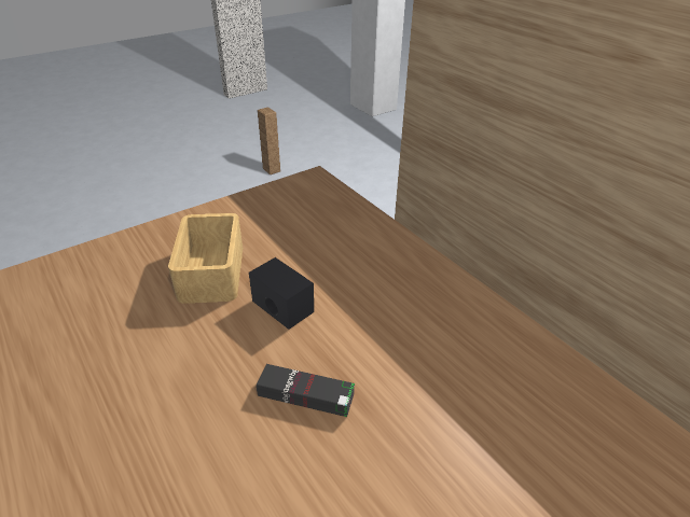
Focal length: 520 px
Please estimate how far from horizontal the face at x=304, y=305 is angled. 90°
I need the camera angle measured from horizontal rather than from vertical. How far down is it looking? 39°
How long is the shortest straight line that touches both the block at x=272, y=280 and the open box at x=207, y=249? 0.026m
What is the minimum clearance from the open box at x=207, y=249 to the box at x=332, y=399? 0.151m
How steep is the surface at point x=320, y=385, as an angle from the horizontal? 0°
